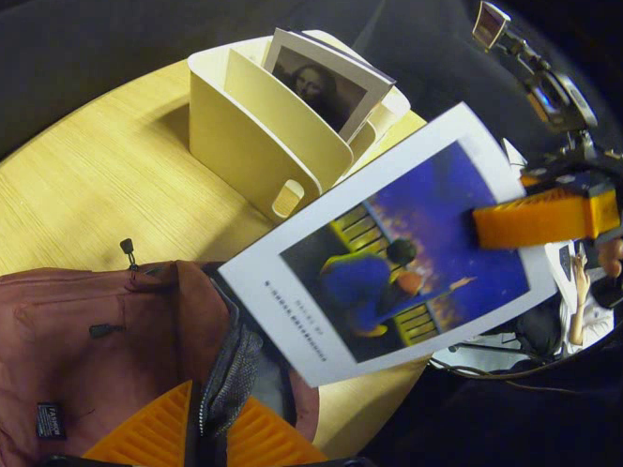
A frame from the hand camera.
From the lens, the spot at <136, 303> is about 24.6 cm away.
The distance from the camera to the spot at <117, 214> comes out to 35.4 cm.
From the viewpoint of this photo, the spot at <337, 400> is 38.1 cm away.
